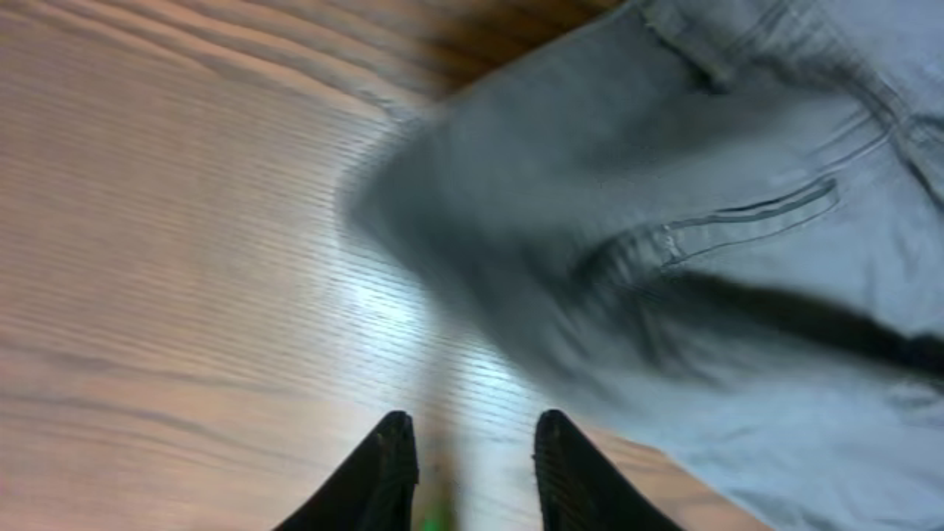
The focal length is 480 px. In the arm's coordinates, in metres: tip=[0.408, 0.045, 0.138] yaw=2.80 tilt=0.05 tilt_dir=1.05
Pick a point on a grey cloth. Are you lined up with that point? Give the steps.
Grey cloth: pixel (664, 201)
Going straight down, the gripper lands at: (477, 181)
Error right in the image ~ 0.088 m
Error up in the image ~ -0.007 m
Image right, in the arm's axes = (cos(yaw), sin(yaw)) = (cos(2.80), sin(2.80)) = (-0.942, 0.335)
Image up, in the arm's axes = (-sin(yaw), cos(yaw)) = (-0.335, -0.942)
Move = error right * image right + error up * image up = 0.088 * (-0.942, 0.335) + (-0.007) * (-0.335, -0.942) = (-0.081, 0.036) m
New position = tip + move = (0.408, 0.045) + (-0.081, 0.036) = (0.327, 0.081) m
Length of the move = sqrt((-0.081)**2 + 0.036**2) = 0.089 m
Lined up (within 0.02 m)? 0.089 >= 0.02, so no
